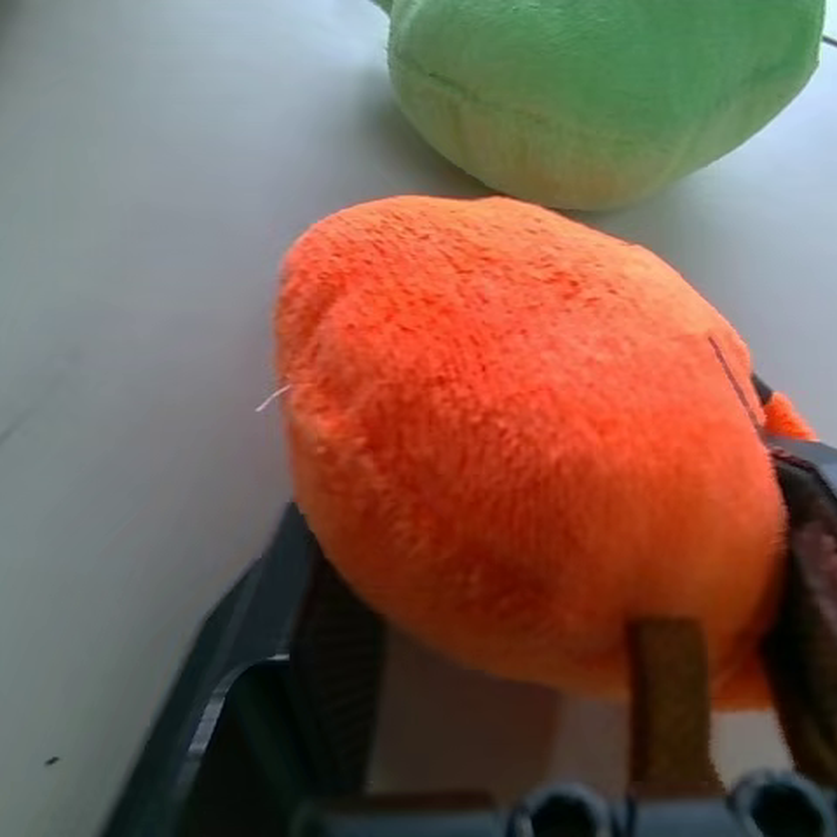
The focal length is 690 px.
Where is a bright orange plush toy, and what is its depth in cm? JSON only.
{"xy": [529, 438], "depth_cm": 6.4}
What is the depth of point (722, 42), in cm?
11.9
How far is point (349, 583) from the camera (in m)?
0.07
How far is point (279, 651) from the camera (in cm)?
6.2
